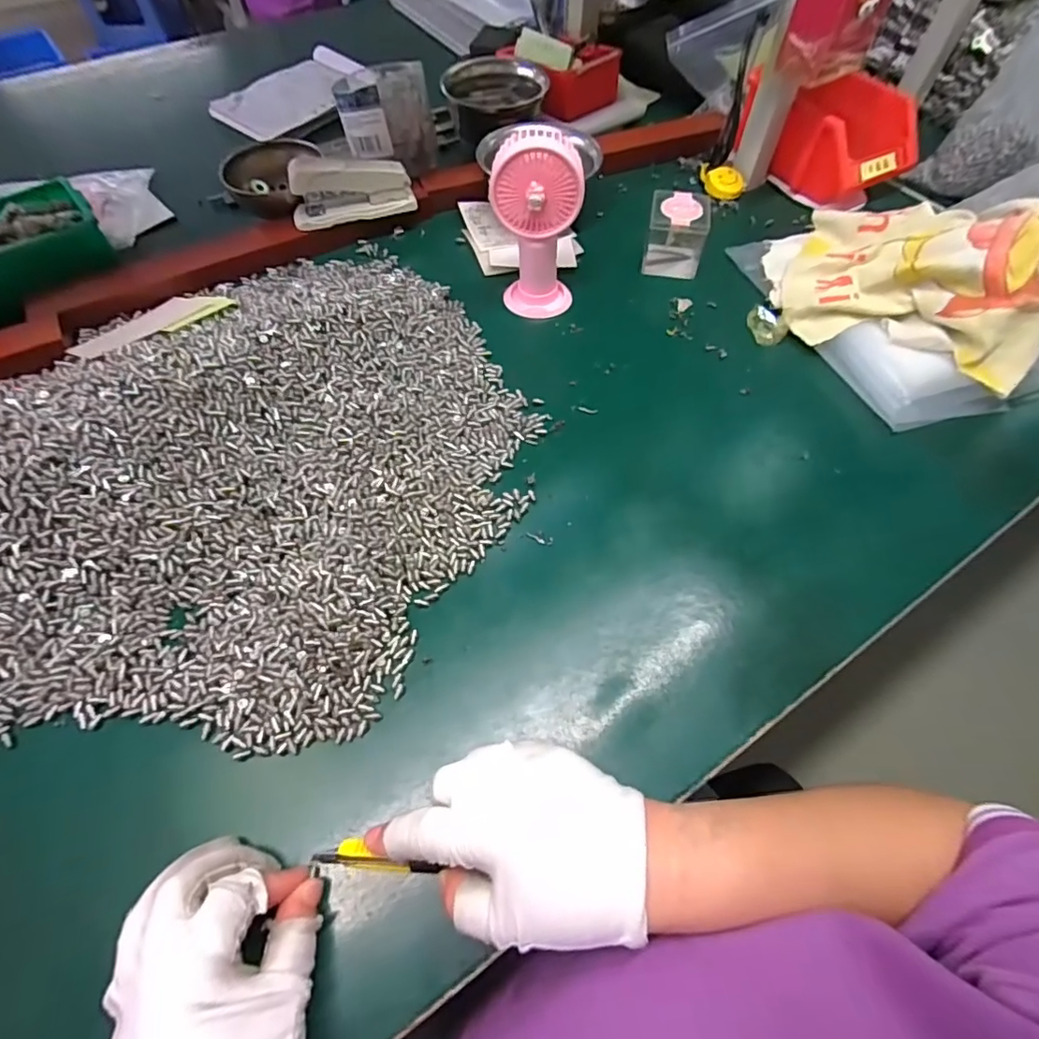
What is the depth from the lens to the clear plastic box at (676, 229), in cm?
53.6
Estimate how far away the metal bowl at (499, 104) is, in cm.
65.3
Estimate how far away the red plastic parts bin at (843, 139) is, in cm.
58.2
